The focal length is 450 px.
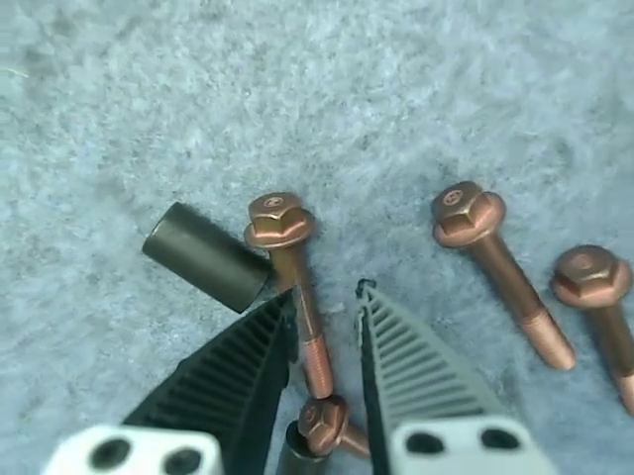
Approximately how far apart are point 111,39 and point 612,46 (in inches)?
5.04

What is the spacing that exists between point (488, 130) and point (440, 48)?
2.5 cm

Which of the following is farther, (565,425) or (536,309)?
(565,425)

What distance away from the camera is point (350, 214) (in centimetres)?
13.2

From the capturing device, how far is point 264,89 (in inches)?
4.72

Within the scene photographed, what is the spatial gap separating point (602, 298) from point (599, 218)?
0.024 meters

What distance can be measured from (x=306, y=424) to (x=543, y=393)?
0.083 m

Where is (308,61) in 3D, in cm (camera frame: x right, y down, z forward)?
(-0.2, -4.6, 11.7)

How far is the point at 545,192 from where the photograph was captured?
5.00 inches

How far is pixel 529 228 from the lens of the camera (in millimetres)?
131

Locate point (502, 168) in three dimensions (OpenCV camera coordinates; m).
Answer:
(0.052, -0.019, 0.125)

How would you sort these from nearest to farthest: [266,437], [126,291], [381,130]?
[266,437]
[381,130]
[126,291]

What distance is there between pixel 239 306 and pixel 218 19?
0.254ft

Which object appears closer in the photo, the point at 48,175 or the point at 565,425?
the point at 48,175

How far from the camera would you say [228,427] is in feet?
0.277

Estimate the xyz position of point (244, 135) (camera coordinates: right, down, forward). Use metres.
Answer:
(-0.020, -0.029, 0.125)

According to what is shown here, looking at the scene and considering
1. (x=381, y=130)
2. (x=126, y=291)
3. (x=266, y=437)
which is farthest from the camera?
(x=126, y=291)

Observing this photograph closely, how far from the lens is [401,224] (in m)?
0.133

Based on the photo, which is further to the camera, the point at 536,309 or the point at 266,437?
the point at 536,309

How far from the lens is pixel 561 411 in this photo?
15.8 cm

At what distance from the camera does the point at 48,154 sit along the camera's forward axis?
0.130 meters

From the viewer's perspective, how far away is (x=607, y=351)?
0.139 m

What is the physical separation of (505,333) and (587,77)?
8.0 cm
